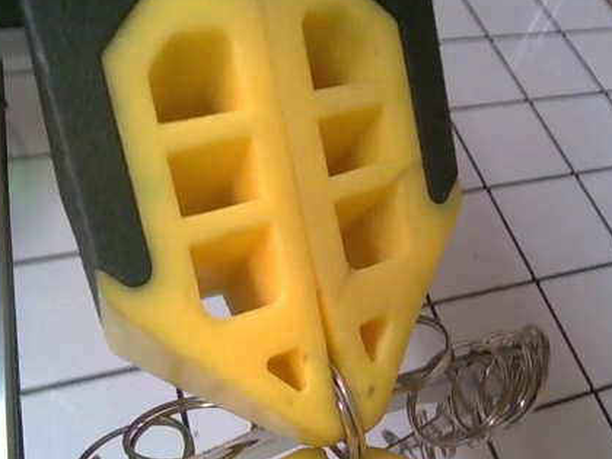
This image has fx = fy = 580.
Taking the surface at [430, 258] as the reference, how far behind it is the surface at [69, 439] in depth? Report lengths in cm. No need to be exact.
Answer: 28 centimetres.
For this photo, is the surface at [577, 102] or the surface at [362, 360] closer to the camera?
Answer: The surface at [362, 360].
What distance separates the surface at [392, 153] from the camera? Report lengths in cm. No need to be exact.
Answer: 8 centimetres.
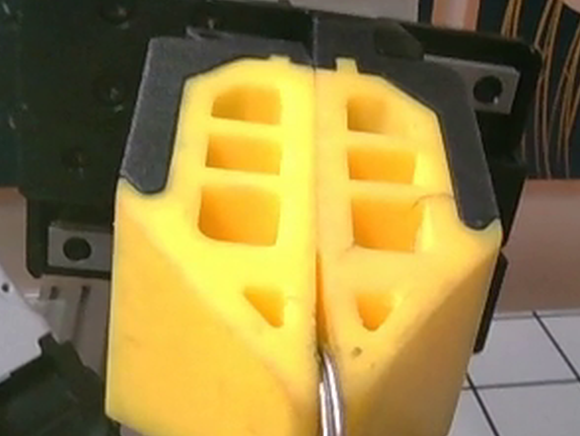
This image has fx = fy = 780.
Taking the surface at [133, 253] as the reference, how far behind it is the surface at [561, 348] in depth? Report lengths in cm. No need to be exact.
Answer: 63 centimetres.
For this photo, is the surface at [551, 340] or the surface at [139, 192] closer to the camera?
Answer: The surface at [139, 192].
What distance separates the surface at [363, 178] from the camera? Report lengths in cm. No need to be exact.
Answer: 11 centimetres.
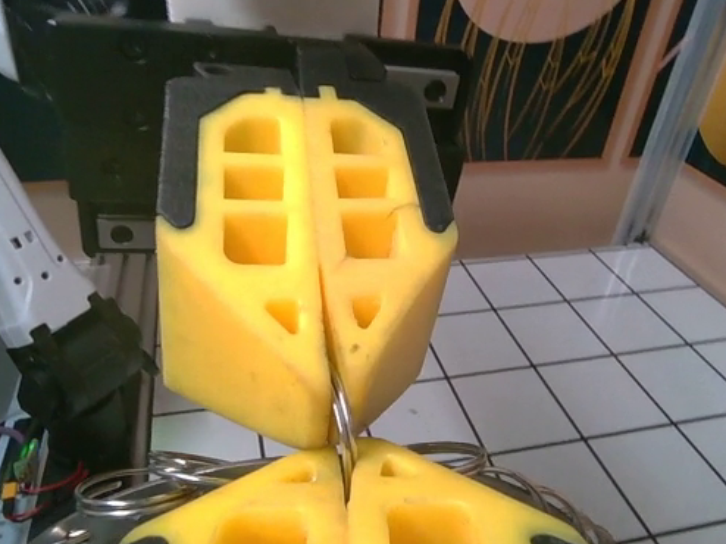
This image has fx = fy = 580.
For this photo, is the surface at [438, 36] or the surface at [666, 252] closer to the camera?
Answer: The surface at [438, 36].
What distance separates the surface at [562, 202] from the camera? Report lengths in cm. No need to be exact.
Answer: 89 centimetres.
